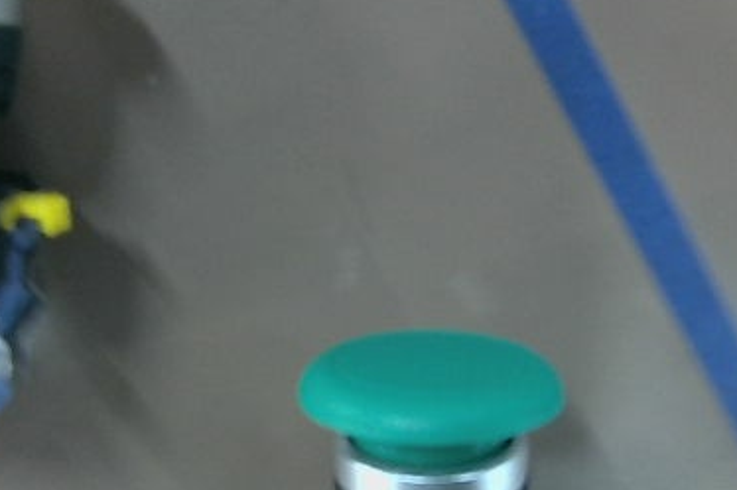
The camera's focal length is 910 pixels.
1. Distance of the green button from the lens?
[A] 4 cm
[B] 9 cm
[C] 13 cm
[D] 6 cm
[C] 13 cm
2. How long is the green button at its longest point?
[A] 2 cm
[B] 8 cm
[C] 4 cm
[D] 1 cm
[C] 4 cm
